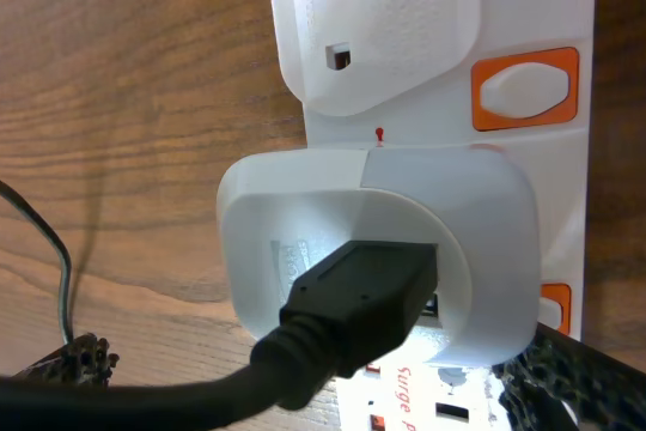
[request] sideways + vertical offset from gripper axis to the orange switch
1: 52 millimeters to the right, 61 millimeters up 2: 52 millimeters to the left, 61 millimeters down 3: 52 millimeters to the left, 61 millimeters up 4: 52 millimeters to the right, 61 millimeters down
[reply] 1
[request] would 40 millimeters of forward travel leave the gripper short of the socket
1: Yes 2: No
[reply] 2
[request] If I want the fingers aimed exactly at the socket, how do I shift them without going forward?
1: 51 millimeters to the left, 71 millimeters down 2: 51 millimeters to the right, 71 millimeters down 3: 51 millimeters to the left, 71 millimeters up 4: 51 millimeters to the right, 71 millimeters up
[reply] 4
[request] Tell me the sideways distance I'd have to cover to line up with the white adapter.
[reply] 18 millimeters to the right.
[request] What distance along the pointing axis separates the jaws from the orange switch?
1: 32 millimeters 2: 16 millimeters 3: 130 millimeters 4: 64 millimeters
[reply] 2
